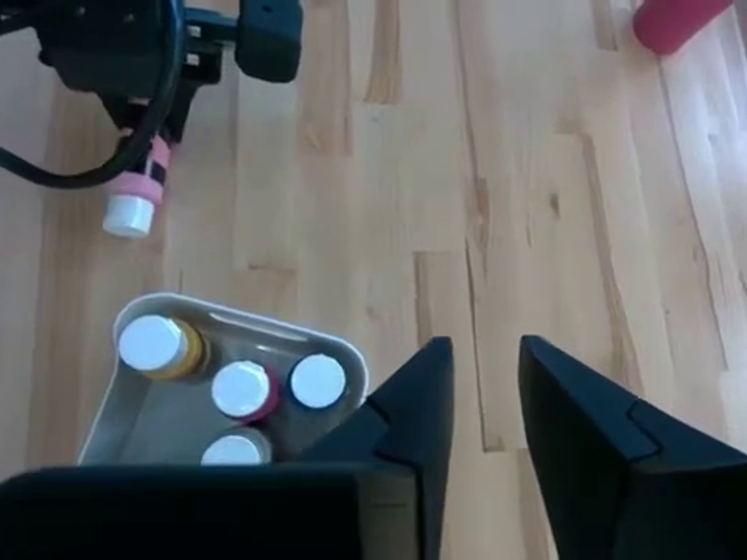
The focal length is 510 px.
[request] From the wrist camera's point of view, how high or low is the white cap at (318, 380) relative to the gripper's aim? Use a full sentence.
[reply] In the gripper's frame, the white cap at (318, 380) sits relative to its pointing line, up or down, at 8.7 centimeters down.
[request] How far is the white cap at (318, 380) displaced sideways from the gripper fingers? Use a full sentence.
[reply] Relative to the jaws, the side-to-side position of the white cap at (318, 380) is 7.8 centimeters to the left.
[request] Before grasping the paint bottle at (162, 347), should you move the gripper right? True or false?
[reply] False
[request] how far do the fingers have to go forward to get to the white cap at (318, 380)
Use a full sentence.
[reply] The axial distance from the jaws to the white cap at (318, 380) is 13.0 centimeters.
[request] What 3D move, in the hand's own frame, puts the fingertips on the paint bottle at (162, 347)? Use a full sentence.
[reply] Shift 15.1 centimeters to the left, 6.4 centimeters down and 12.3 centimeters forward.
